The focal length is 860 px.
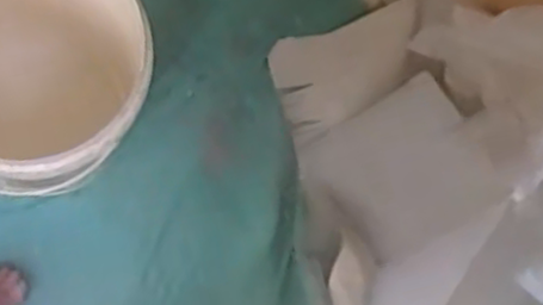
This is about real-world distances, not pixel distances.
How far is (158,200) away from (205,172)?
3.56 inches

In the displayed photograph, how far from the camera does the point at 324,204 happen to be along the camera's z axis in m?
1.350

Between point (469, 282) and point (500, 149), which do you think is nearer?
point (500, 149)

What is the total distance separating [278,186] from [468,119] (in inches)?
11.96

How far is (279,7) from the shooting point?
57.64 inches

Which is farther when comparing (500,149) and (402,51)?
(402,51)

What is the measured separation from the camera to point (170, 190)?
4.490ft

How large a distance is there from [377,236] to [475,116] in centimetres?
22.6

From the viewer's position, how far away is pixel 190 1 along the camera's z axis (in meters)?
1.452

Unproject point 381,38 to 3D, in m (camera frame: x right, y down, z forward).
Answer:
(0.173, -0.184, 1.417)

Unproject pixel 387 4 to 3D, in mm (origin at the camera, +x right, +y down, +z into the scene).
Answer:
(190, -249, 1476)

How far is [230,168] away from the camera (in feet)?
4.539

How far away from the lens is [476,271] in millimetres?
1357

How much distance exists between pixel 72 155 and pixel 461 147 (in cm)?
56.0

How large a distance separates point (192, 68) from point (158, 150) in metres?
0.154

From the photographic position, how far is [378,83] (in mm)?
1402

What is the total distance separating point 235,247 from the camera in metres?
1.336

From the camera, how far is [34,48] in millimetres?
1207

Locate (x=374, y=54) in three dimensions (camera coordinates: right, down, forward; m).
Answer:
(0.161, -0.157, 1.405)

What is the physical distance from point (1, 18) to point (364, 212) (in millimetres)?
606
